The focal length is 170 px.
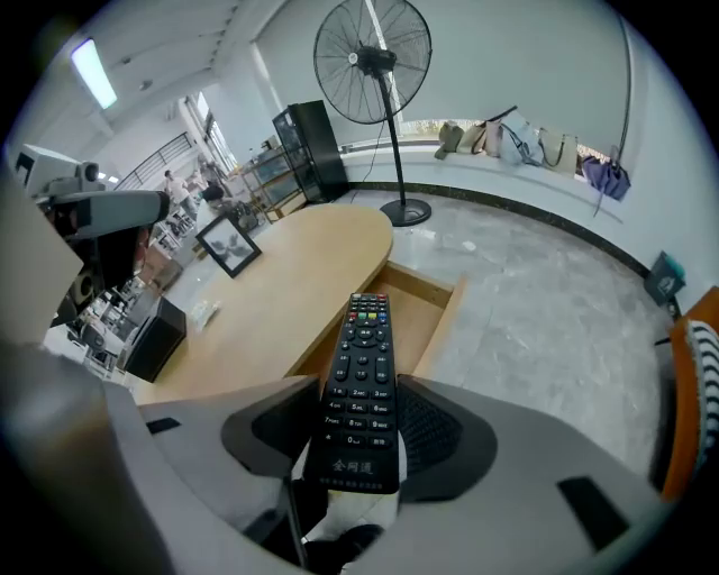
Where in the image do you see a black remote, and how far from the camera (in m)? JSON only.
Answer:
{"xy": [361, 377], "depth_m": 0.098}

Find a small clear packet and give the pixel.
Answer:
(205, 312)

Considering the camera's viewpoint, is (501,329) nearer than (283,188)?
Yes

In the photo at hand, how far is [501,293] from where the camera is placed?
64.5 cm

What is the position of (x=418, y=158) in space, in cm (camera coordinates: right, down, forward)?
(48.8, -110.1, 114.8)

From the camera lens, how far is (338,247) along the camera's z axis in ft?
1.147

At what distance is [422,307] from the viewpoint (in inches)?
13.45

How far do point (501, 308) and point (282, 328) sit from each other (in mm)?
820

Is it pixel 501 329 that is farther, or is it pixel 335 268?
pixel 501 329

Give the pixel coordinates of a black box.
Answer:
[152,336]

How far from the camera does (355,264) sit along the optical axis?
301mm

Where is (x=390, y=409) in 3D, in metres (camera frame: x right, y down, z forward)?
(0.017, 0.067, 0.084)

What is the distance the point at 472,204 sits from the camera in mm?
1118

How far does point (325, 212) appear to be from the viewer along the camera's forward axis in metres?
0.489

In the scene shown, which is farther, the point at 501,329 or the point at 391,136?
the point at 391,136

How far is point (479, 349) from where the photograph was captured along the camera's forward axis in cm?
54.6

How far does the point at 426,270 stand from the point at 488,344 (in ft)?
1.496

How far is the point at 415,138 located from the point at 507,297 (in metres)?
1.590

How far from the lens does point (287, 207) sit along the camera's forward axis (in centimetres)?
169.8

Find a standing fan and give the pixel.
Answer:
(376, 56)

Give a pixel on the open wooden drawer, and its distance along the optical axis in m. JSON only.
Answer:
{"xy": [418, 312], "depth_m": 0.338}

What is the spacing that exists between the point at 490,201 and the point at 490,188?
112 millimetres
